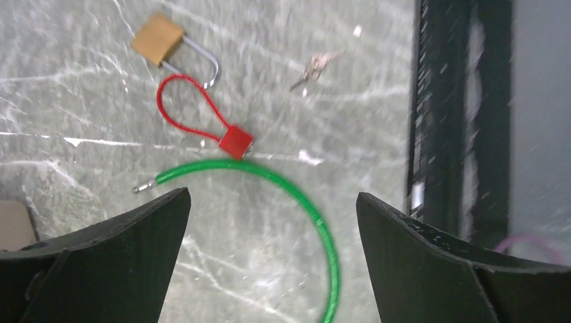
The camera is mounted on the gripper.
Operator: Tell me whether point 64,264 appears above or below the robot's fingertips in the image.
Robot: Below
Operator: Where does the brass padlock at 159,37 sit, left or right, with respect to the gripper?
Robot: Left
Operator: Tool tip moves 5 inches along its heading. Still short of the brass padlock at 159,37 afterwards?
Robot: Yes
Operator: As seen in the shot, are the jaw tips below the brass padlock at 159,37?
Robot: Yes
